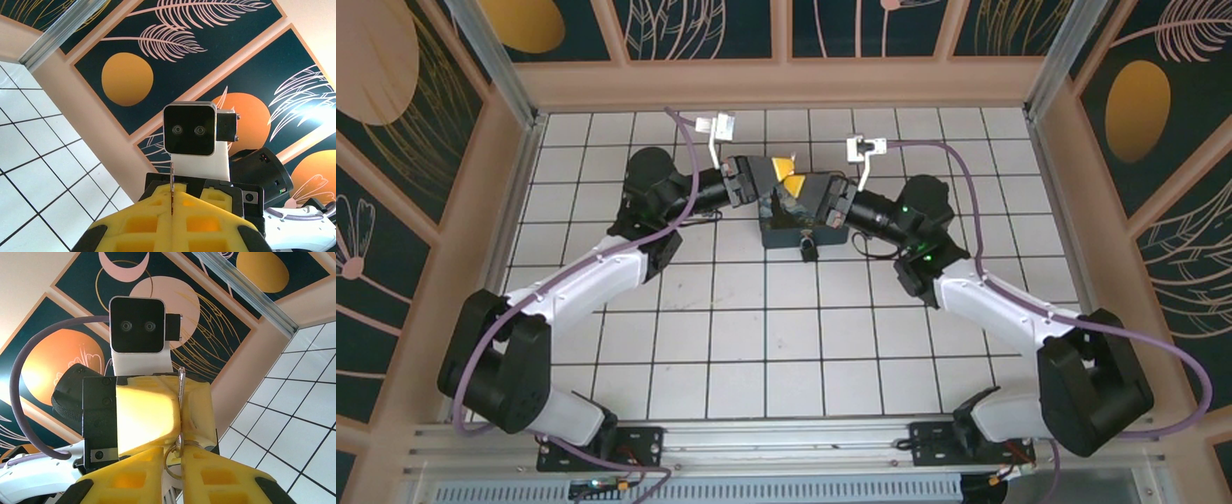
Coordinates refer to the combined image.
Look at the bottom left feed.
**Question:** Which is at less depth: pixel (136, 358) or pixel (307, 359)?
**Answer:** Pixel (136, 358).

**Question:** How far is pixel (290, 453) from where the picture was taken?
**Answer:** Around 42.4 centimetres.

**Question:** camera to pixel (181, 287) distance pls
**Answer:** Around 70.9 centimetres.

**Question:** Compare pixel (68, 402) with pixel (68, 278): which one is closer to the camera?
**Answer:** Pixel (68, 402).

